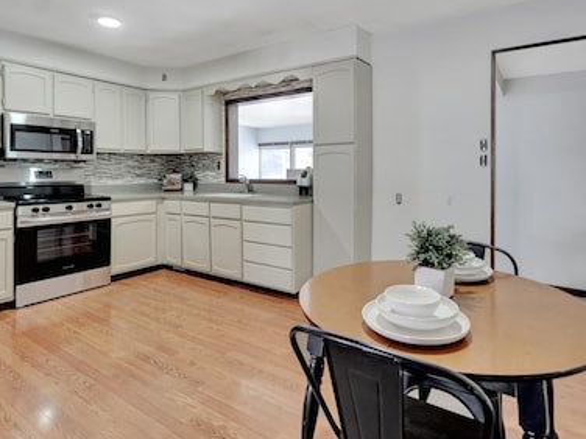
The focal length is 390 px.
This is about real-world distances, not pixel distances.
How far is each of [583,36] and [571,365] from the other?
2.63 meters

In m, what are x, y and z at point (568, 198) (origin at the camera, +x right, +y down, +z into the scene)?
(2.60, -0.21, 3.50)

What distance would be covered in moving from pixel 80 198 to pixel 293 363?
2.71 m

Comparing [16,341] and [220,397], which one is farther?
[16,341]

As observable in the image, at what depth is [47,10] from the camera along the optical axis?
2975 mm

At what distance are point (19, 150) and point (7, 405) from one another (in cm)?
241

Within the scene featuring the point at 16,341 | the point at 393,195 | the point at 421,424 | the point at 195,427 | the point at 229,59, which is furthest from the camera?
the point at 229,59

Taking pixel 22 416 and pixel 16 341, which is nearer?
pixel 22 416

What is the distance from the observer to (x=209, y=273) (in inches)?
167

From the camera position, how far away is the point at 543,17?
2.59 metres

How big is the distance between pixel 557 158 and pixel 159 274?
429 centimetres

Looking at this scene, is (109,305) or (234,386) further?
(109,305)

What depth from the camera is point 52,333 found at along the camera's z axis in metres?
2.93

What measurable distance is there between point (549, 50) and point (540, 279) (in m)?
2.14

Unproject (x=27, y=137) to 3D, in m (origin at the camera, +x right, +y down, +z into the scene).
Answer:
(-2.43, -0.78, 3.64)

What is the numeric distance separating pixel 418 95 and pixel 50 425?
3250 mm

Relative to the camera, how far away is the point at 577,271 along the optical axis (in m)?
3.54

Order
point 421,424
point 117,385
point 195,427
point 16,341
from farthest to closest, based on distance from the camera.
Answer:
point 16,341 → point 117,385 → point 195,427 → point 421,424

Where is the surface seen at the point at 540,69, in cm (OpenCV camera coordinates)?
(234, -143, 342)

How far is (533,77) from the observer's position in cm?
357

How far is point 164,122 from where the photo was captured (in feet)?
15.4

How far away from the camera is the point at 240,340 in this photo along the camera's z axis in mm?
2776

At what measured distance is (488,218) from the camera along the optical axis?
9.65 ft
